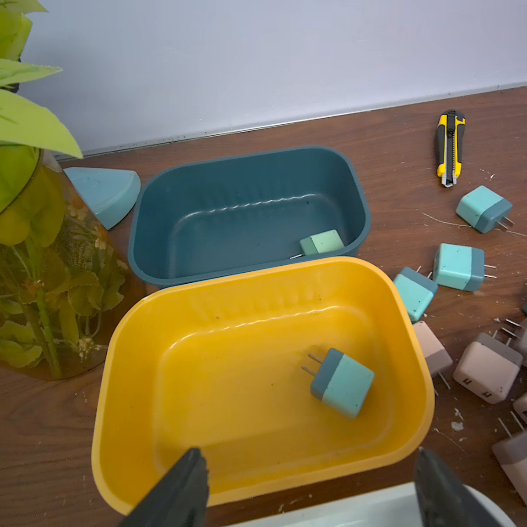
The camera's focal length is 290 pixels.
1. Should the jaws be shifted right to match up with the yellow box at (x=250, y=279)? Return JSON.
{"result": false}
2. If I wanted my jaws lined up with the teal plug, how far would I slide sideways in inches? Return JSON. Count left as positive.
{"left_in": -1.2}
3. How far in the gripper's pointing direction does the teal plug lie beyond the fingertips in inches? Return JSON.
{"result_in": 5.1}
